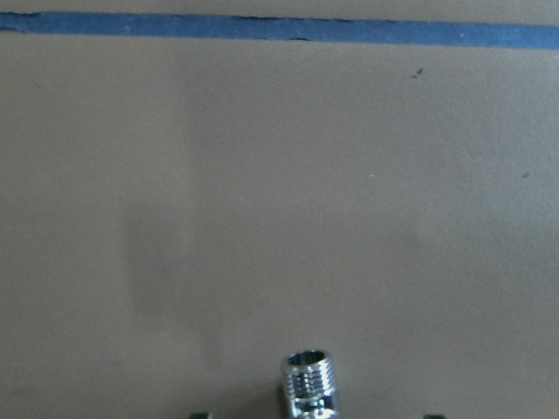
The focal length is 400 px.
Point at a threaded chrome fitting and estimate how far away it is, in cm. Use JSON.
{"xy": [309, 384], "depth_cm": 14.8}
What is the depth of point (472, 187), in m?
0.18
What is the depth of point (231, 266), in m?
0.18
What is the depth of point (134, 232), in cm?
18.1
